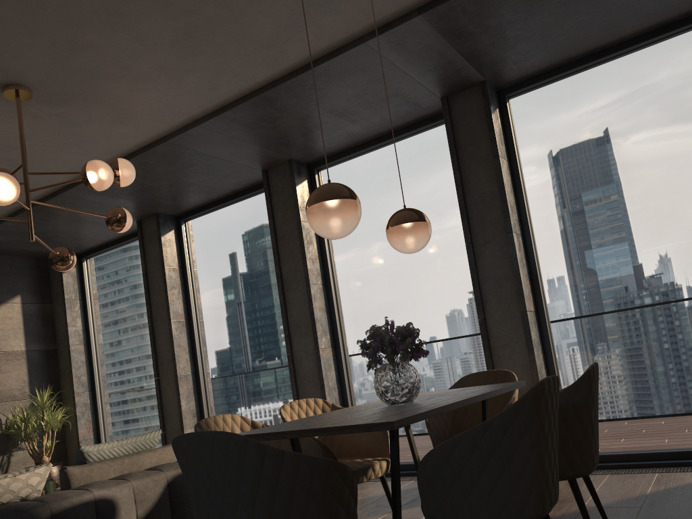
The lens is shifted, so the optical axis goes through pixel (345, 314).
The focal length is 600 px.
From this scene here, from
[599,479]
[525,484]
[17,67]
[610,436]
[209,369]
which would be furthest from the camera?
[209,369]

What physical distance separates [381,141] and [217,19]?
2.22 meters

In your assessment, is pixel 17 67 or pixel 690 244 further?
pixel 690 244

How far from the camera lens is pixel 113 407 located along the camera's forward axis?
7.53 m

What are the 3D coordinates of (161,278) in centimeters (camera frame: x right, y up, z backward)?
(-205, 39, -663)

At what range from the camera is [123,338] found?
7.42 m

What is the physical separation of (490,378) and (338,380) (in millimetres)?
2137

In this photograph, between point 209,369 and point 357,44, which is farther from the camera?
point 209,369

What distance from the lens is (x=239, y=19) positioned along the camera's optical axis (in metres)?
3.46

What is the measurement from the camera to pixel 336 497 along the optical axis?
6.17 feet

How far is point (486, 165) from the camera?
4599mm

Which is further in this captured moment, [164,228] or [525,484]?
[164,228]

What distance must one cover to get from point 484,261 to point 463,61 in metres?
1.46

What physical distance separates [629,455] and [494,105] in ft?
9.17

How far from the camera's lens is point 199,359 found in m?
6.67

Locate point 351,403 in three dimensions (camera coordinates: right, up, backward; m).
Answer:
(0.05, -0.83, -5.59)

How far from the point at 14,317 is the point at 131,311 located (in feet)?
4.74

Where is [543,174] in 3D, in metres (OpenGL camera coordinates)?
(1.53, 1.09, -4.63)

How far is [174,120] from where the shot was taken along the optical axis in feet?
15.1

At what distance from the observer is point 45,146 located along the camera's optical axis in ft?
15.5

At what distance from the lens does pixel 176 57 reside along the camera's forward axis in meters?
3.75

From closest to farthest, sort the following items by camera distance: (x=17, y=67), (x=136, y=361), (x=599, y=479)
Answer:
(x=17, y=67) → (x=599, y=479) → (x=136, y=361)

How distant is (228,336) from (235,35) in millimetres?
3480
